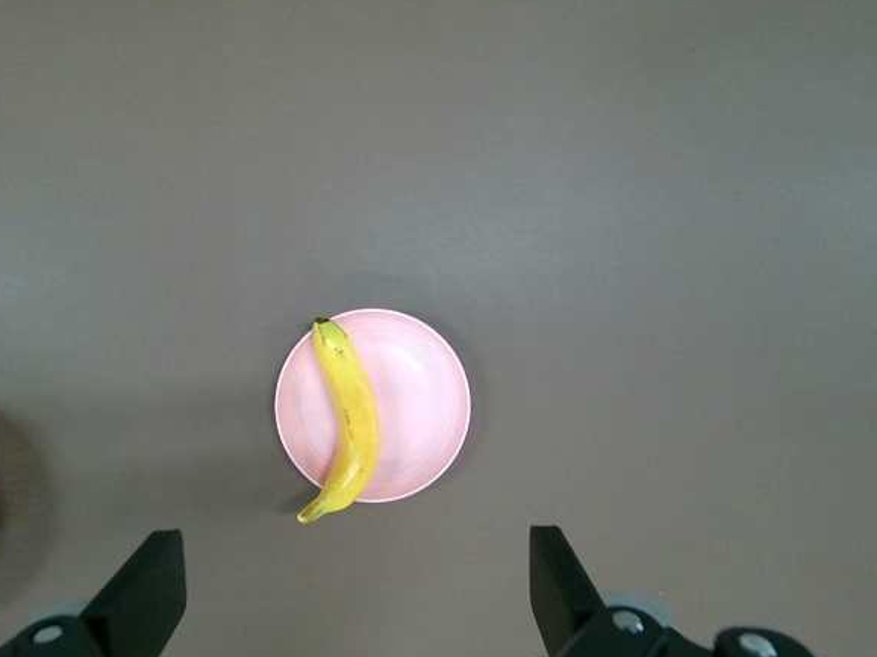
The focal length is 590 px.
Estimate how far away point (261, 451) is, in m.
0.613
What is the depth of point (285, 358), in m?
0.612
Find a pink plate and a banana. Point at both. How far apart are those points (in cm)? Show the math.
Pink plate: pixel (414, 368), depth ≈ 60.7 cm
Banana: pixel (347, 379), depth ≈ 57.2 cm
Gap across the image ≈ 6.6 cm
Depth gap = 60.7 − 57.2 = 3.5 cm
Total distance = √(gap across the image² + depth gap²) = √(6.6² + 3.5²) = 7.5 cm
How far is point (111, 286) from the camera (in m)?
0.605
